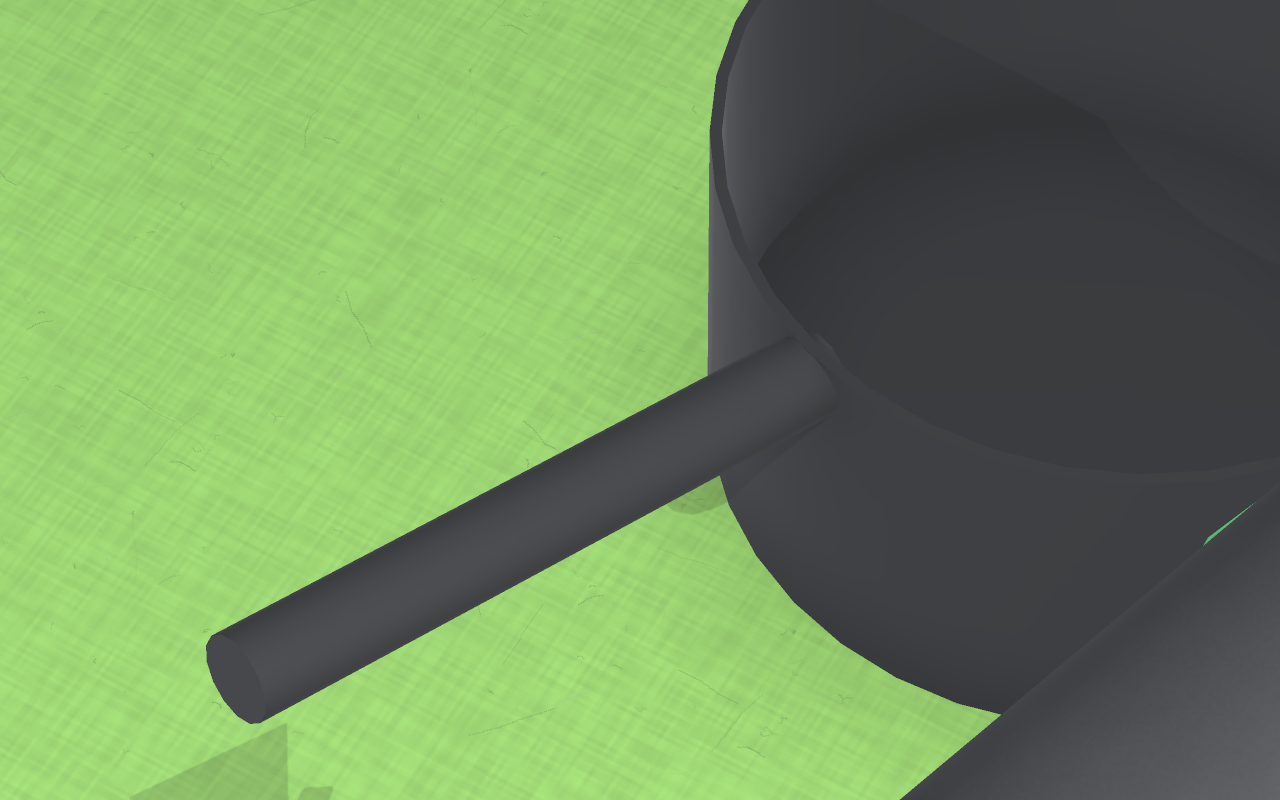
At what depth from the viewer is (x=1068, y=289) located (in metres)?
1.273

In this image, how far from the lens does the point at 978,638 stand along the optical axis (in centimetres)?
117.5

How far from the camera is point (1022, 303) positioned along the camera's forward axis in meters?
1.270

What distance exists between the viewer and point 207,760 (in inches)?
46.88

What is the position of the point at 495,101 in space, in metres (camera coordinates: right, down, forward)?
(-0.040, -0.082, 1.310)

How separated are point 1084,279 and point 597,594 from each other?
6.40 inches

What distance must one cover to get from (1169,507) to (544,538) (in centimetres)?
14.9

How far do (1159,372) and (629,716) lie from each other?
174 millimetres

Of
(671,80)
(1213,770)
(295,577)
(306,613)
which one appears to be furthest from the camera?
(671,80)

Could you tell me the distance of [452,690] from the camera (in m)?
1.203

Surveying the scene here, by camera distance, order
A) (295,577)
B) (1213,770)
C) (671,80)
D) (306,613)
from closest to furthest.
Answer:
(1213,770), (306,613), (295,577), (671,80)

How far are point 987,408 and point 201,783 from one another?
0.753 ft

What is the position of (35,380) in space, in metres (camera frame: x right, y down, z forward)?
(-0.159, -0.005, 1.255)

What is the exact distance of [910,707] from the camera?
3.947 ft

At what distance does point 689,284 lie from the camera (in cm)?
127.6

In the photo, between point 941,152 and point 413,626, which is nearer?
point 413,626

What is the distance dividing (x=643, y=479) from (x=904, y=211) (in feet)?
0.707

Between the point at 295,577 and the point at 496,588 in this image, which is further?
the point at 295,577

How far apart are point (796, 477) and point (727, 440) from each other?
6.8 centimetres

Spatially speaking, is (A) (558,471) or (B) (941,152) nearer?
(A) (558,471)

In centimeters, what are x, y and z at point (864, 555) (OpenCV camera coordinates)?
(5.5, 3.8, 117.2)

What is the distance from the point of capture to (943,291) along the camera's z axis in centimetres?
127.1

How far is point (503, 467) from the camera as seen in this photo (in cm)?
124.2
